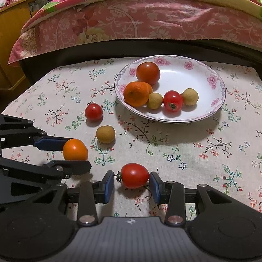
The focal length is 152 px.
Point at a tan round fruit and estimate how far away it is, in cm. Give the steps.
Location: (106, 134)
Edge pixels: (95, 134), (115, 134)
Apparent size = 115 - 95 = 20 px
True size ≈ 2.6 cm
Distance = focal length · true size / apparent size = 152 · 2.6 / 20 = 19.8 cm
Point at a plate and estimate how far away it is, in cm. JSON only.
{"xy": [205, 67], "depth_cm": 22.8}
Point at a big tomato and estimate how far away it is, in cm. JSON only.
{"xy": [147, 72], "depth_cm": 22.5}
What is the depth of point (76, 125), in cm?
23.2
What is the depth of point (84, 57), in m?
0.354
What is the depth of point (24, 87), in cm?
74.9
